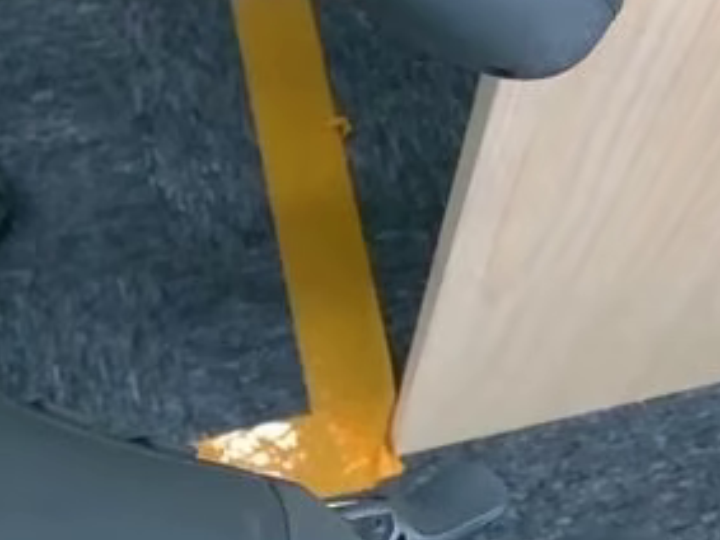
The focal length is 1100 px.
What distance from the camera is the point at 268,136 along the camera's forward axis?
0.920 m

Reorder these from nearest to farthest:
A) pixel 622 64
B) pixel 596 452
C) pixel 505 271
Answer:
pixel 622 64
pixel 505 271
pixel 596 452

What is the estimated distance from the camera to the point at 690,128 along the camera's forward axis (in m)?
0.445

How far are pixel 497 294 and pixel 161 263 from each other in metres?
0.372

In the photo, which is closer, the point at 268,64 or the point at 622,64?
the point at 622,64

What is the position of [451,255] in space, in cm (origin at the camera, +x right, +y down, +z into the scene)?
(4.4, -0.7, 51.6)

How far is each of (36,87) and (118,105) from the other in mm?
63

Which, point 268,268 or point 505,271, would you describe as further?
point 268,268

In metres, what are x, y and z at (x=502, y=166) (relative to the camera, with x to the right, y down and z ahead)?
(0.059, -0.042, 0.448)

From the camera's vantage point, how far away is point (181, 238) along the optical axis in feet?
2.897

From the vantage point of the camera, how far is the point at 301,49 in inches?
37.66

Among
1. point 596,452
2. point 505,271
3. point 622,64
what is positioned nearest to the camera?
point 622,64

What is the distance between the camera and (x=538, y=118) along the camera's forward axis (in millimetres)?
417

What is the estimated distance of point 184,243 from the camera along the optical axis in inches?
34.71

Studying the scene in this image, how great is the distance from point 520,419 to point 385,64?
0.337 metres

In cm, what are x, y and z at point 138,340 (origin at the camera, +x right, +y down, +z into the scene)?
(-15.2, 5.0, 85.0)

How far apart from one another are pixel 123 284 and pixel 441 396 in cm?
28.2

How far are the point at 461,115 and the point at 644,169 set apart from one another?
0.469 m

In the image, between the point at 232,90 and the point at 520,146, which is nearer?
the point at 520,146

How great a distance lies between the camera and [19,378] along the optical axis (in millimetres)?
840

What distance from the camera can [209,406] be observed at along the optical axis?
0.828 meters

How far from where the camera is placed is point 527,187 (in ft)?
1.539

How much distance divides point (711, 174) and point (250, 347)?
44.0 cm
